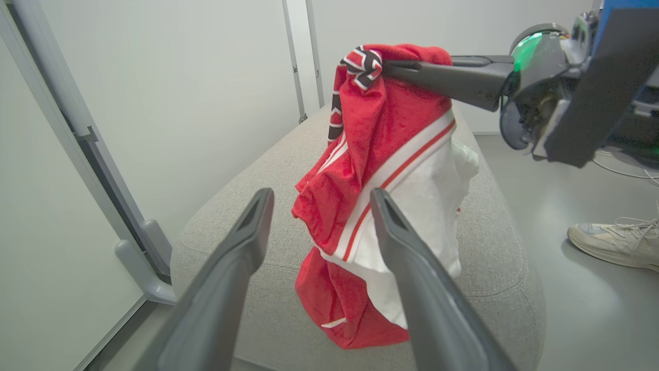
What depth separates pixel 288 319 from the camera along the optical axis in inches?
12.90

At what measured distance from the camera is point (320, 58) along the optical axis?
1344mm

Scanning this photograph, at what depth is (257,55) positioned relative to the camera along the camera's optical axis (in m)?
1.064

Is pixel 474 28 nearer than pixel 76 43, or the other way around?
pixel 76 43

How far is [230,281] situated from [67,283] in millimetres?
671

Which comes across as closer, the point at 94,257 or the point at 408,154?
the point at 408,154

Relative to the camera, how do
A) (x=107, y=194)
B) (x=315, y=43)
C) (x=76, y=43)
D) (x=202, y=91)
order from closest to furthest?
(x=76, y=43), (x=107, y=194), (x=202, y=91), (x=315, y=43)

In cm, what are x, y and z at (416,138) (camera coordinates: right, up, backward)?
(5.8, 2.6, -16.7)

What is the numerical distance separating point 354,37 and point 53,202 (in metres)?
1.252

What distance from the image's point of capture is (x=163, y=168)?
0.680m

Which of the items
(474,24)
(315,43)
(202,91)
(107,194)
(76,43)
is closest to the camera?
(76,43)

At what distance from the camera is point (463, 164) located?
190 mm

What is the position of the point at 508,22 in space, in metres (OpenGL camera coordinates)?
(0.746, 0.646, -1.014)

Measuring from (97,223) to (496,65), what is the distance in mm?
738

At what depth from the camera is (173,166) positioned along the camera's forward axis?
0.713 meters

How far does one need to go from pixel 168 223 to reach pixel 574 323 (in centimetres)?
100.7

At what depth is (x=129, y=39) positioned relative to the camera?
1.879 ft

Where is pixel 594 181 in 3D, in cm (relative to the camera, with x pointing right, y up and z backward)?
(101.0, -1.7, -91.3)

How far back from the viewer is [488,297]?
0.855 feet

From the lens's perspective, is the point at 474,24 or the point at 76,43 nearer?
the point at 76,43

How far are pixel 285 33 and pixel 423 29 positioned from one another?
0.675 m

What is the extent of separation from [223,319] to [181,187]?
799 mm

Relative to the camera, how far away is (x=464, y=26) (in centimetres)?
106.4
